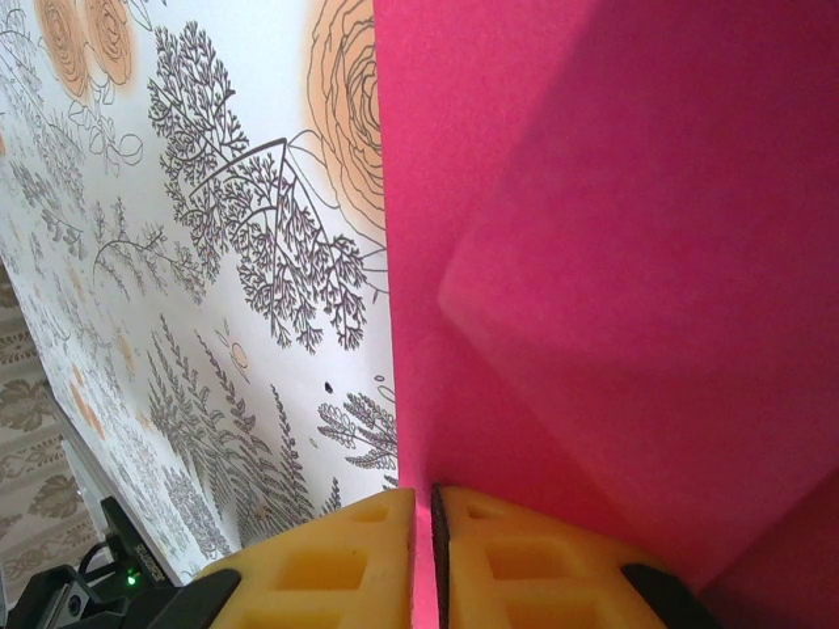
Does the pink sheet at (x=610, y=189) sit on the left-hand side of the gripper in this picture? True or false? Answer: false
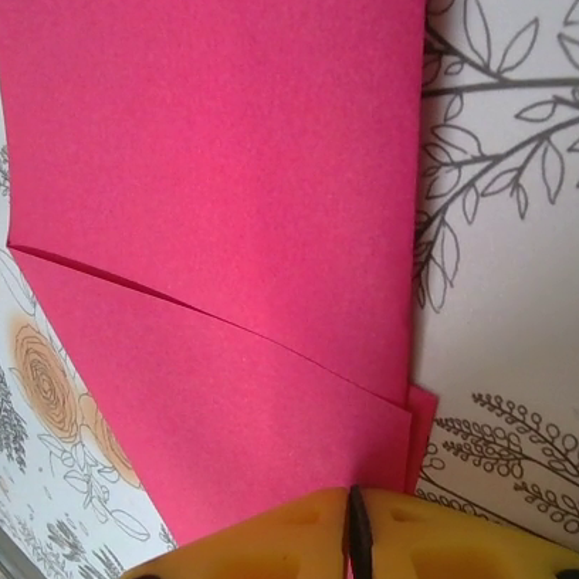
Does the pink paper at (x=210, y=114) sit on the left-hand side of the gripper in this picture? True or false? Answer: true
